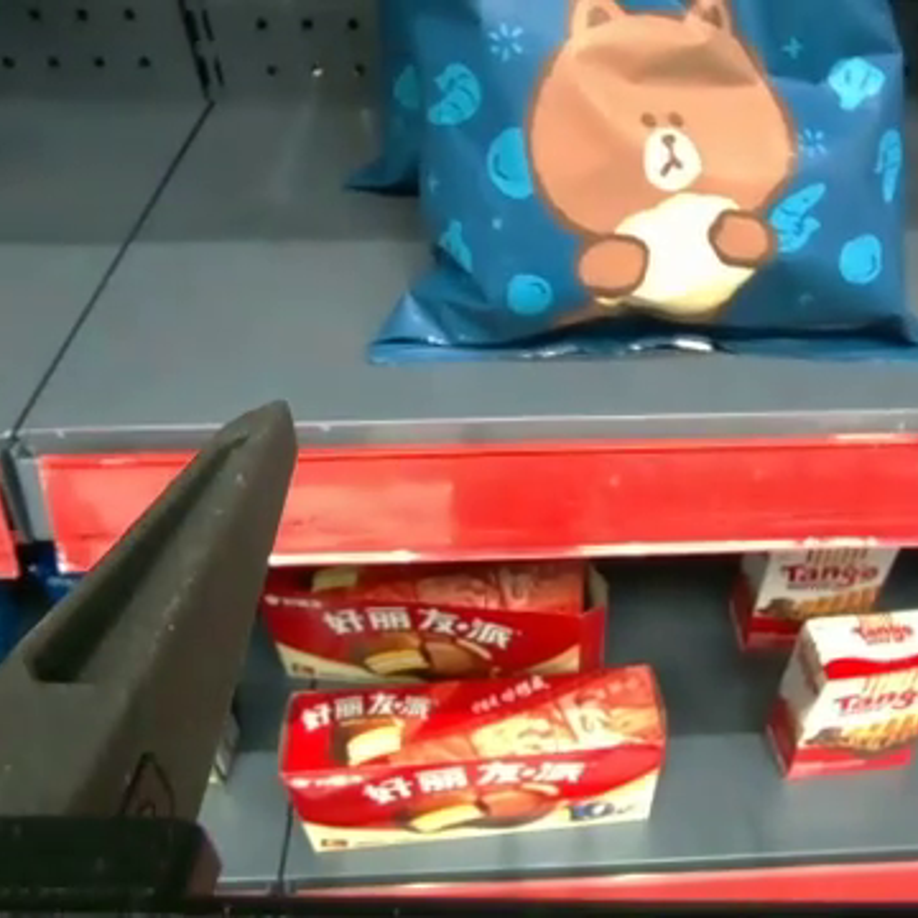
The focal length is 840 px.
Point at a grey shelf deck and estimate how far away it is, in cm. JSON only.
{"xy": [271, 263], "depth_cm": 35.7}
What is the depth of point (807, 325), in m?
0.313
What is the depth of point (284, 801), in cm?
61.7
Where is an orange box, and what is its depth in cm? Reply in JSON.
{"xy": [447, 761], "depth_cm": 53.6}
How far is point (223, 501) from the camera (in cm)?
10.0
